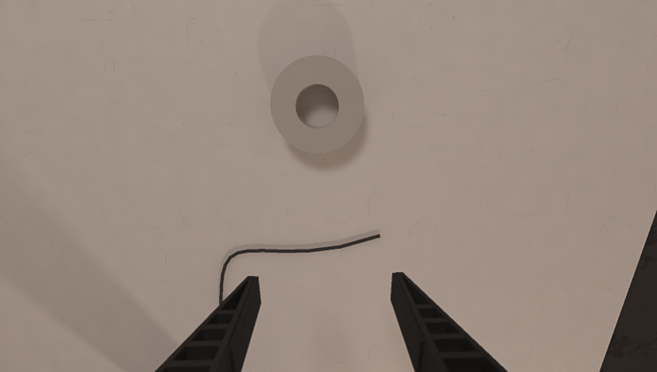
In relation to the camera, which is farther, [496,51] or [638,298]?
[638,298]

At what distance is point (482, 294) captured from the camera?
0.27m

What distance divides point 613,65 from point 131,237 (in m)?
0.43

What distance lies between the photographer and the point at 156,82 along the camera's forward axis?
0.22 metres

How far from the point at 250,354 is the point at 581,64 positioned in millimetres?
405

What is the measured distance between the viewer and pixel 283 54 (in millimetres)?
209

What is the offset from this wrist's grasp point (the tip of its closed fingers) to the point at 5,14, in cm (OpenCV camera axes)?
(-24.0, -17.8, 7.1)

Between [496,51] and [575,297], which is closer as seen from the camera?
[496,51]

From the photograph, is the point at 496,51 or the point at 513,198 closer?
the point at 496,51

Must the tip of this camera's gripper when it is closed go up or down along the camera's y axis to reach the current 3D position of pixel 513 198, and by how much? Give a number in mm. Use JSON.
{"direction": "up", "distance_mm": 39}

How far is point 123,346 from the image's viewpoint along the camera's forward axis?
1.010 feet

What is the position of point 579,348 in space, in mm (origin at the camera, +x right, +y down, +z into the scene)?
(266, 172, 291)

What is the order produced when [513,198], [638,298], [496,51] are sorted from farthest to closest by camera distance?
1. [638,298]
2. [513,198]
3. [496,51]

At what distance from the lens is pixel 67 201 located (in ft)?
0.83

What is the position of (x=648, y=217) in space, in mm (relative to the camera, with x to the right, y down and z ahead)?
(282, 28, 243)

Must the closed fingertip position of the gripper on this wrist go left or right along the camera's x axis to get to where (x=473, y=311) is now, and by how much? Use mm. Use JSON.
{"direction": "right", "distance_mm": 149}

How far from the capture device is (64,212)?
0.26m

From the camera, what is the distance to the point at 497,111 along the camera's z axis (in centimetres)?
21.8

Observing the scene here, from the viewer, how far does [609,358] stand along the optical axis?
1139 millimetres

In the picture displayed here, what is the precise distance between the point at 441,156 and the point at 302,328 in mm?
223

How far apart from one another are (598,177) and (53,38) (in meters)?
0.45

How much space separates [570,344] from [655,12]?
1.005 ft

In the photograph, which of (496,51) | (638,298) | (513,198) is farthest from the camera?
(638,298)

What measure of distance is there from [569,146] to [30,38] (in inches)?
17.06

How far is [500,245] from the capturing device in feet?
0.84

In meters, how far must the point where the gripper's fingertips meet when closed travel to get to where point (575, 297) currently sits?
0.29

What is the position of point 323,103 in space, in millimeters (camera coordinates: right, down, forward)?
(-4, -66, 220)
